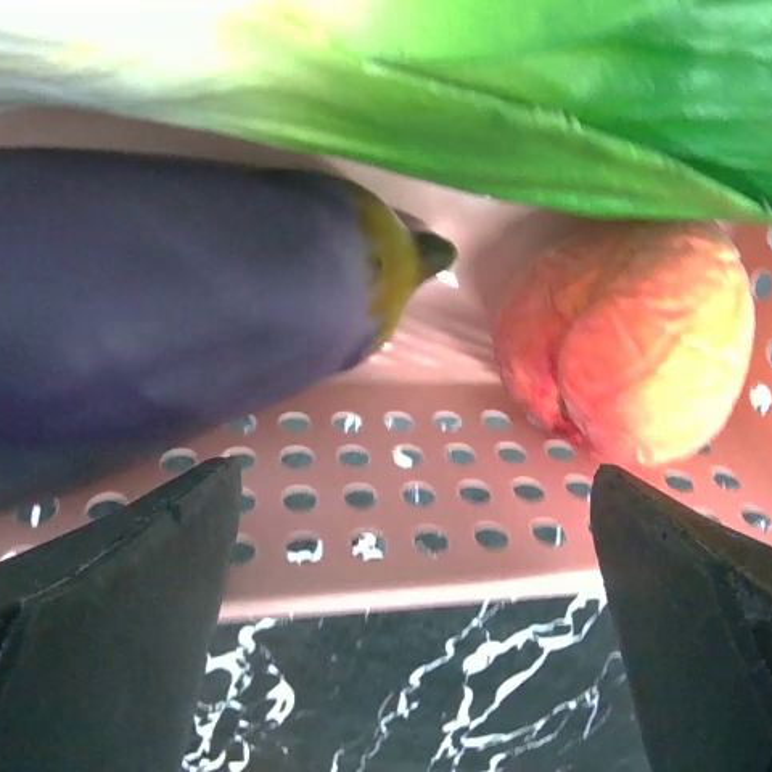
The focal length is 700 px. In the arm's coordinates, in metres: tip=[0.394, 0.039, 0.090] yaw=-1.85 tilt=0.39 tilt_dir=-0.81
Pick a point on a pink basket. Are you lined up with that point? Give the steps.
Pink basket: pixel (414, 502)
Going straight down, the gripper lands at: (365, 329)
Error right in the image ≈ 0.004 m
Error up in the image ≈ -0.022 m
Image right, in the arm's axes = (cos(yaw), sin(yaw)) = (cos(-1.85), sin(-1.85)) = (-0.276, -0.961)
Image up, in the arm's axes = (-sin(yaw), cos(yaw)) = (0.961, -0.276)
Move = error right × image right + error up × image up = 0.004 × (-0.276, -0.961) + (-0.022) × (0.961, -0.276) = (-0.022, 0.002) m
Target = tip + move = (0.394, 0.039) + (-0.022, 0.002) = (0.372, 0.041) m
Distance to move = √((-0.022)² + 0.002²) = 0.022 m
Lined up (within 0.02 m)? 0.022 ≥ 0.02, so no
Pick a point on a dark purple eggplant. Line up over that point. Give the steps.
Dark purple eggplant: pixel (36, 309)
Going straight down, the gripper lands at: (365, 329)
Error right in the image ≈ -0.065 m
Error up in the image ≈ 0.043 m
Image right, in the arm's axes = (cos(yaw), sin(yaw)) = (cos(-1.85), sin(-1.85)) = (-0.276, -0.961)
Image up, in the arm's axes = (-sin(yaw), cos(yaw)) = (0.961, -0.276)
Move = error right × image right + error up × image up = -0.065 × (-0.276, -0.961) + 0.043 × (0.961, -0.276) = (0.059, 0.051) m
Target = tip + move = (0.394, 0.039) + (0.059, 0.051) = (0.453, 0.090) m
Distance to move = √(0.059² + 0.051²) = 0.078 m
Lined up before the move (within 0.02 m)? 0.078 ≥ 0.02, so no
